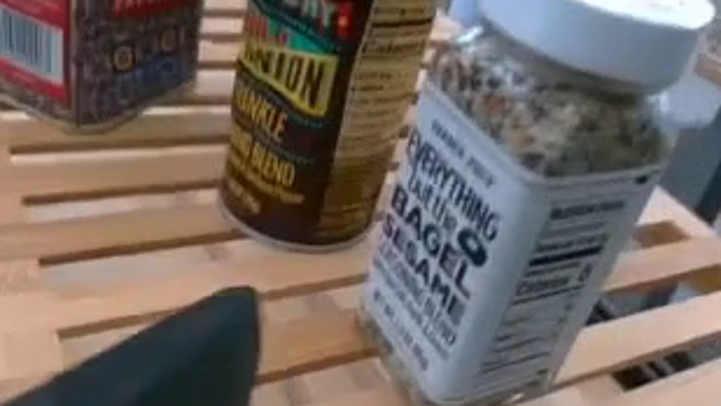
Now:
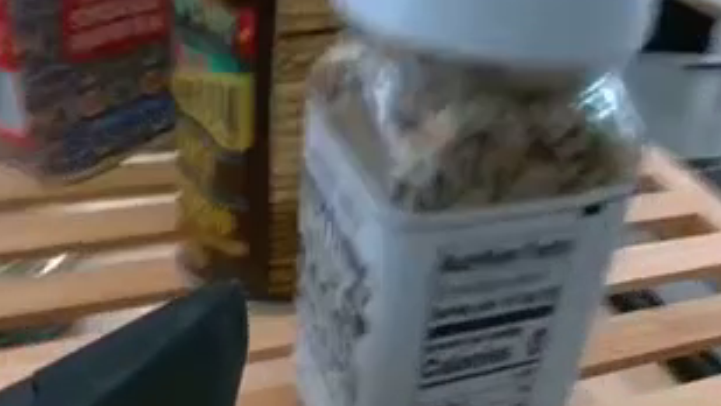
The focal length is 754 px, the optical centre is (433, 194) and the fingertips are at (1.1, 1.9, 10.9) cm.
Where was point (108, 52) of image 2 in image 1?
[142, 12]
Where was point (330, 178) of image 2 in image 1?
[455, 146]
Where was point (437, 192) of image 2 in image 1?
[561, 163]
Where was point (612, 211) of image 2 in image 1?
[651, 181]
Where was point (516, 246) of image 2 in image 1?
[594, 203]
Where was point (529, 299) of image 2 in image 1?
[590, 241]
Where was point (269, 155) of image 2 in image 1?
[342, 120]
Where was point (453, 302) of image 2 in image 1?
[551, 240]
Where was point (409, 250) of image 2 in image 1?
[533, 203]
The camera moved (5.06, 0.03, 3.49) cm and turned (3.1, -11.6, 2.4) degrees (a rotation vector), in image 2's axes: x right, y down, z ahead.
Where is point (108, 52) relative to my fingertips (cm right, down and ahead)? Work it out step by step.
Same point in image 1: (142, 12)
Lens distortion: small
With the camera's turn undone = (142, 12) rotated by (-3.1, 11.6, -2.4) degrees = (303, 72)
Parallax in x = 303 - 108 = 195 px
Pixels from centre = 303 - 433 = -130 px
Depth = (focal length × move right - pixels from centre × move ahead) / parallax = (754 × 5.06 - (-130) × 3.49) / 195 = (3815.24 - (-453.7)) / 195 = 4268.94 / 195 = 21.9 cm
Right of the camera = (x - centre x) × depth / focal length = (108 - 433) × 21.9 / 754 = -9.4 cm
Down from the camera = (y - centre y) × depth / focal length = (52 - 194) × 21.9 / 754 = -4.1 cm
Offset = (right, down, depth) - fingertips = (-9.4, -4.1, 21.9) - (1.1, 1.9, 10.9) = (-10.5, -6.0, 11.0) cm
Between the fingers? no
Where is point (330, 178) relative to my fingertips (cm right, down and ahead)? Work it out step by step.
Same point in image 1: (455, 146)
Lens distortion: small
With the camera's turn undone = (455, 146) rotated by (-3.1, 11.6, -2.4) degrees = (609, 182)
Parallax in x = 609 - 330 = 279 px
Pixels from centre = 609 - 433 = 176 px
Depth = (focal length × move right - pixels from centre × move ahead) / parallax = (754 × 5.06 - 176 × 3.49) / 279 = (3815.24 - 614.24) / 279 = 3201 / 279 = 11.5 cm
Right of the camera = (x - centre x) × depth / focal length = (330 - 433) × 11.5 / 754 = -1.6 cm
Down from the camera = (y - centre y) × depth / focal length = (178 - 194) × 11.5 / 754 = -0.2 cm
Offset = (right, down, depth) - fingertips = (-1.6, -0.2, 11.5) - (1.1, 1.9, 10.9) = (-2.7, -2.1, 0.6) cm
Between the fingers? maybe
